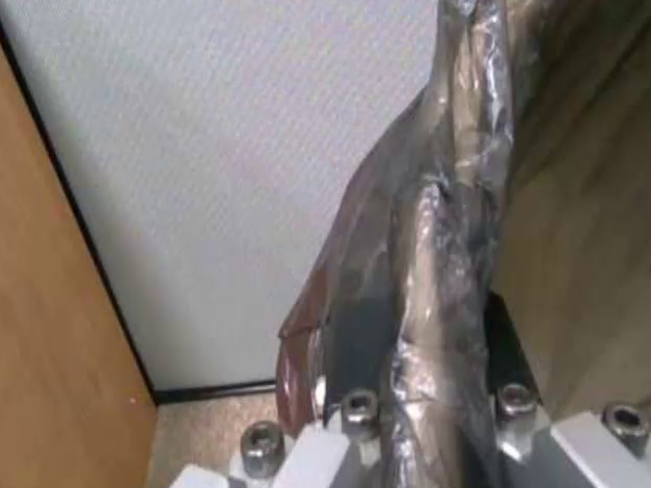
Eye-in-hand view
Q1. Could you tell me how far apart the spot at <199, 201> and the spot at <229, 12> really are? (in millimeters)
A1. The distance is about 133 millimeters.

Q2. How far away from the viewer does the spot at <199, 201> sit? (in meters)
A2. I'd say 0.448 meters.

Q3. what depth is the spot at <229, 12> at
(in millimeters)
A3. I'd say 361 millimeters.

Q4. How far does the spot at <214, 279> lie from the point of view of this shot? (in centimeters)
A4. 49.8 centimeters.

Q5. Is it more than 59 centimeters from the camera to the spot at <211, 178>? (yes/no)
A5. No.

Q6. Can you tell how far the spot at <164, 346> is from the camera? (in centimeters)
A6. 54.9 centimeters, roughly.

